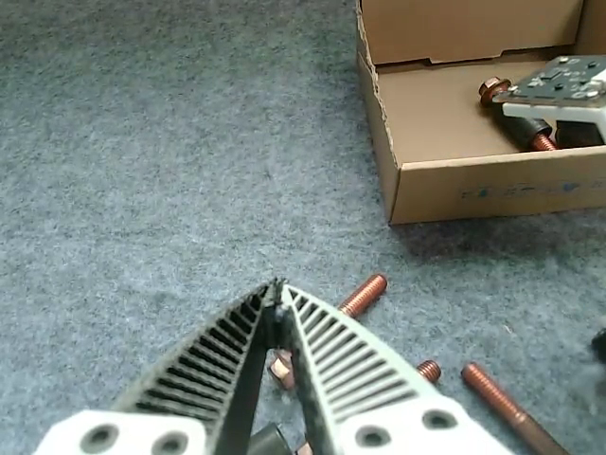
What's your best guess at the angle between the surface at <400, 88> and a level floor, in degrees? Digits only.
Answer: 1
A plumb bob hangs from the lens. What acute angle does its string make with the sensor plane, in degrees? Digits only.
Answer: 58
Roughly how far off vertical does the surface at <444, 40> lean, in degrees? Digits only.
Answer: 17
